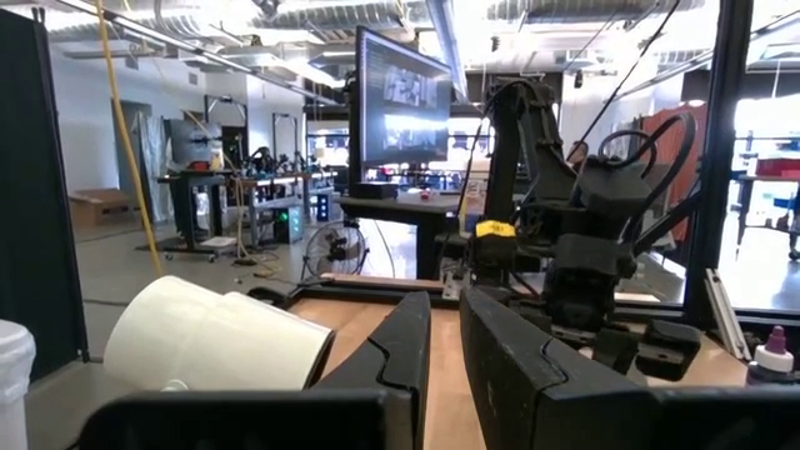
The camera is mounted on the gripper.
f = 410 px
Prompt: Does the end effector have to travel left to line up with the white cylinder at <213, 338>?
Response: Yes

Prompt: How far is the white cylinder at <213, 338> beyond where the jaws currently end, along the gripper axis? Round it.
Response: 0.16 m

